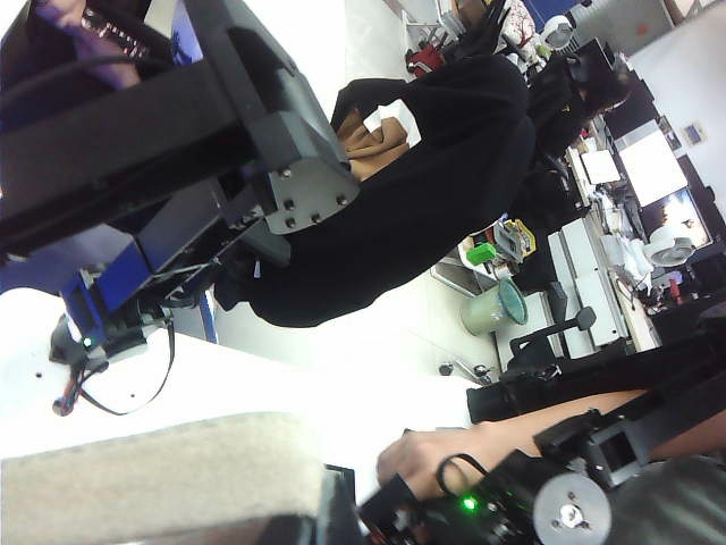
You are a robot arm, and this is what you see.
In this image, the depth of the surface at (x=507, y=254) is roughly 3.07 m.
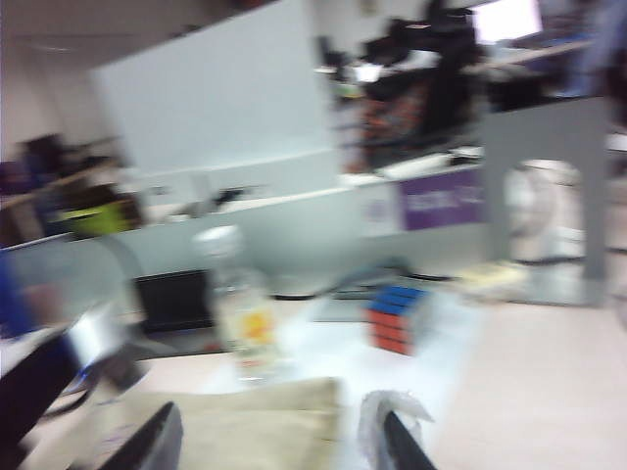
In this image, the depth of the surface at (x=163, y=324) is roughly 0.80 m.
